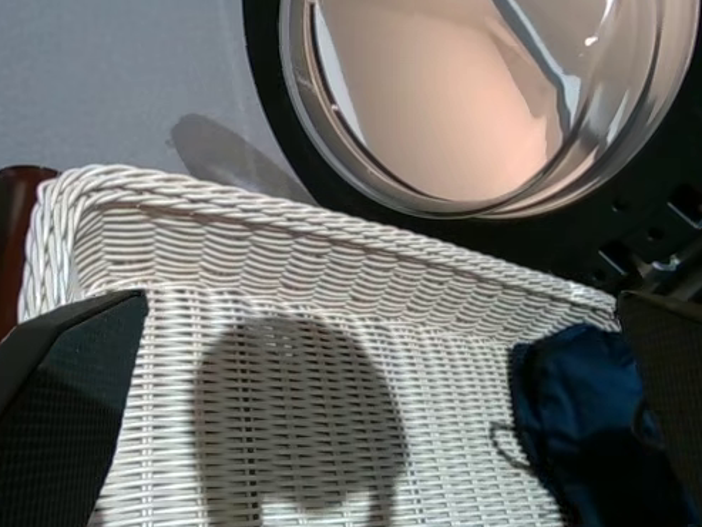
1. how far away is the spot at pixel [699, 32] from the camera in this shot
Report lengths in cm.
33.5
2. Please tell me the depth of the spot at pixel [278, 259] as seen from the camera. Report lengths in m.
0.307
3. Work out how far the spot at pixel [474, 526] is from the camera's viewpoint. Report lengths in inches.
13.1
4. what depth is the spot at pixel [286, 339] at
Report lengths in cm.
31.8
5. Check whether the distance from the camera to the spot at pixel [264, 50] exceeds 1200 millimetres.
nope
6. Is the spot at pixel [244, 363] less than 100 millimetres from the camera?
nope
